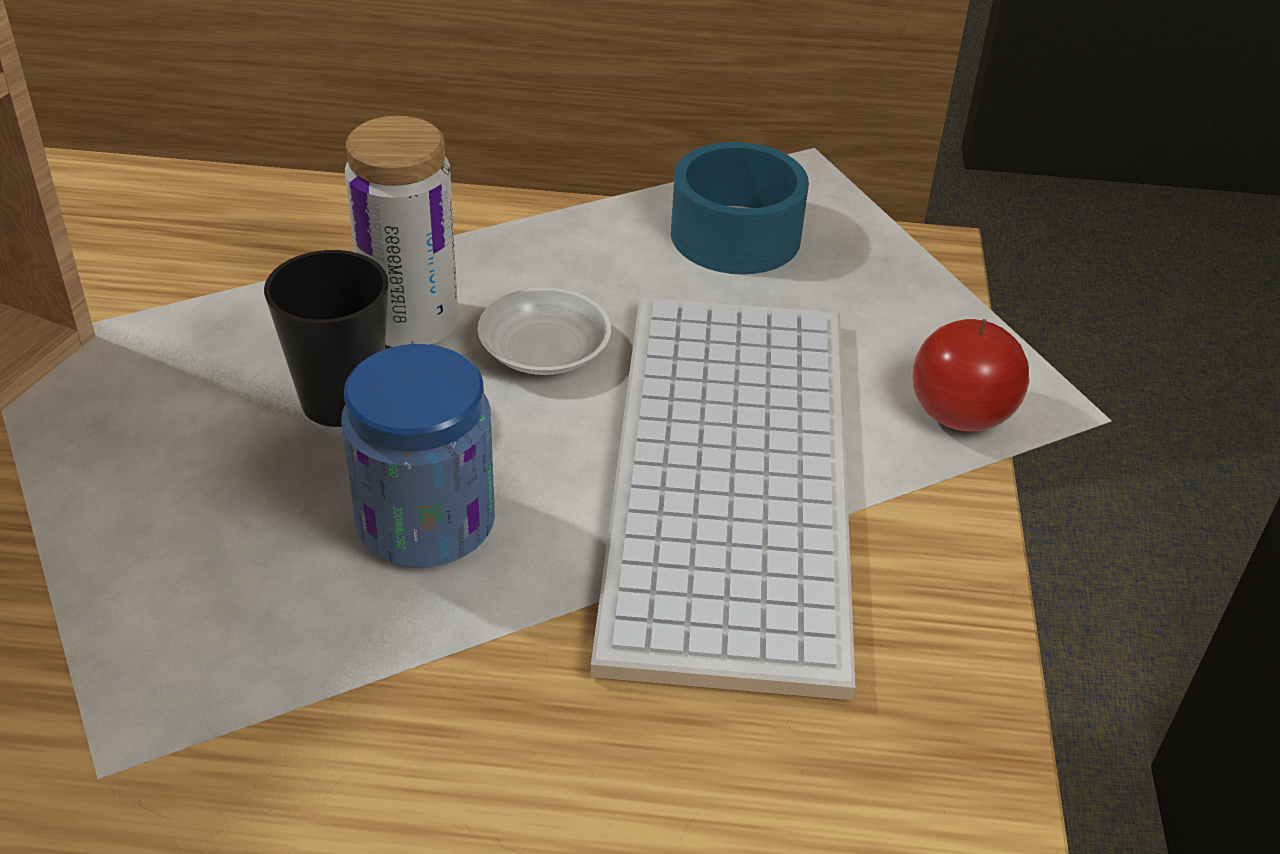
Is the jar at (405, 223) further back in the scene than the spot at pixel (791, 149)?
[A] No [B] Yes
A
Is the bowl at (544, 330) further back in the scene than the cup at (327, 341)?
[A] No [B] Yes
B
Is the spot at pixel (593, 747) further back in the scene than the spot at pixel (740, 453)?
[A] Yes [B] No
B
